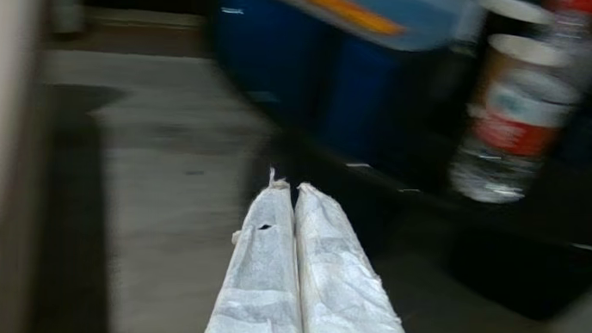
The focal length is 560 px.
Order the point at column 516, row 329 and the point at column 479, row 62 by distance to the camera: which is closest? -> point at column 479, row 62
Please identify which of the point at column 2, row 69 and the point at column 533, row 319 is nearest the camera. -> point at column 2, row 69
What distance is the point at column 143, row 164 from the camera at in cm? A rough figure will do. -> 126
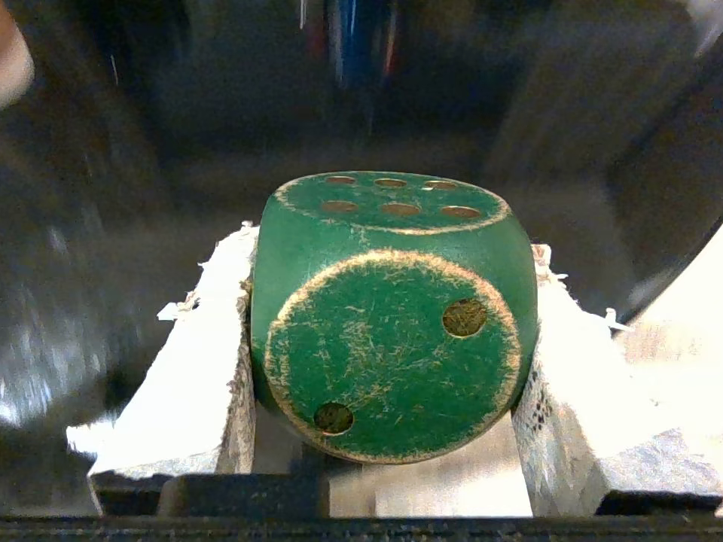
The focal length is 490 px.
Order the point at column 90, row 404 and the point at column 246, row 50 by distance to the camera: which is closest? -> point at column 90, row 404
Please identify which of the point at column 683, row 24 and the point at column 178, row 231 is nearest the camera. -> point at column 178, row 231
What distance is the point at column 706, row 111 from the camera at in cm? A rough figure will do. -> 32
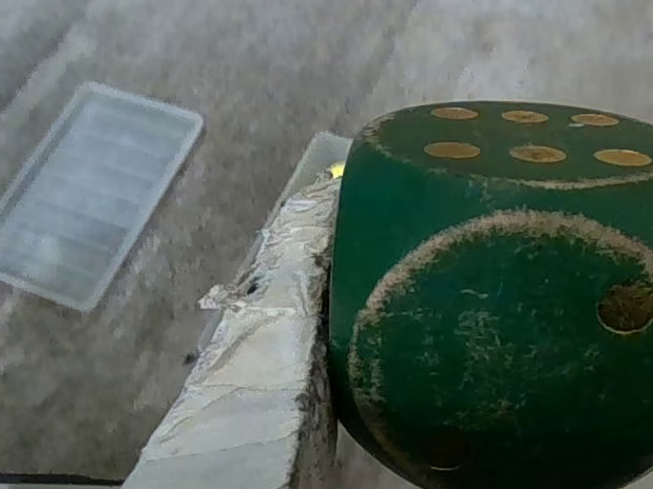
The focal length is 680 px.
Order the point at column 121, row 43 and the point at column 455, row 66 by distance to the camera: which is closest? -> point at column 455, row 66
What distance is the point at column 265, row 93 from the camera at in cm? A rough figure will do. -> 90
